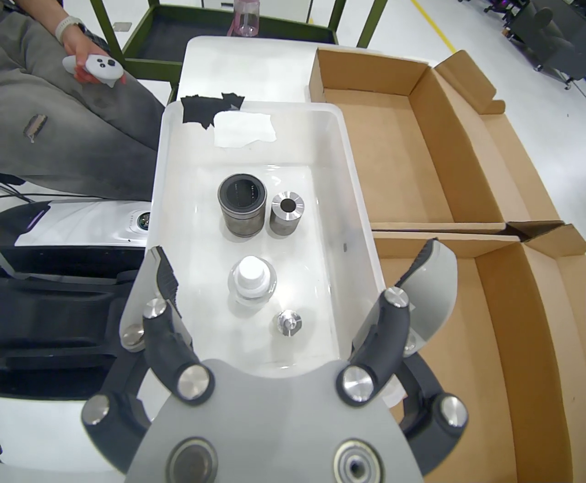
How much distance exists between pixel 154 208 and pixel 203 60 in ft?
1.273

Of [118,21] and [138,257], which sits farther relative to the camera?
[118,21]

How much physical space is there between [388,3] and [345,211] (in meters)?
3.052

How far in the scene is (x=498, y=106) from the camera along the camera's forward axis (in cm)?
43.6

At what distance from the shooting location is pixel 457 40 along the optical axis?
6.254 feet

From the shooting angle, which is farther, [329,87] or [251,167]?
[329,87]

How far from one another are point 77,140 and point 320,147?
516mm

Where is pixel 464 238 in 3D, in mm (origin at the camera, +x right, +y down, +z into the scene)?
(209, 4, 241)

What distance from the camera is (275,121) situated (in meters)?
0.262

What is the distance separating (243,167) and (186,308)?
206mm

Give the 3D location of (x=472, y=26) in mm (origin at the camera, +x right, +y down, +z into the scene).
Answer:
(2170, -2391, 2167)

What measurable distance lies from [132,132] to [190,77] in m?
0.264

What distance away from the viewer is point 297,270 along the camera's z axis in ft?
0.923

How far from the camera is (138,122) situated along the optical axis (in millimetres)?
543

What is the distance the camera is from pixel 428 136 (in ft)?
1.220

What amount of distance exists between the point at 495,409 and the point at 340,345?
218 millimetres

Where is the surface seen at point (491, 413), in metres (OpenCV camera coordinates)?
(0.258, 0.221, 0.238)

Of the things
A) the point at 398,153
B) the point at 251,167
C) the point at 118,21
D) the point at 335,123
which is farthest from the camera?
the point at 118,21

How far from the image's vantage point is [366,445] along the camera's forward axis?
4.7cm

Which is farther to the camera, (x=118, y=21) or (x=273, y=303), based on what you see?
(x=118, y=21)

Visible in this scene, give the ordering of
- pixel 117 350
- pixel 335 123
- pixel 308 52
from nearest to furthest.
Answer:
pixel 335 123 → pixel 308 52 → pixel 117 350

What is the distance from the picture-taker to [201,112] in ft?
0.796

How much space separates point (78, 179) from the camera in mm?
488
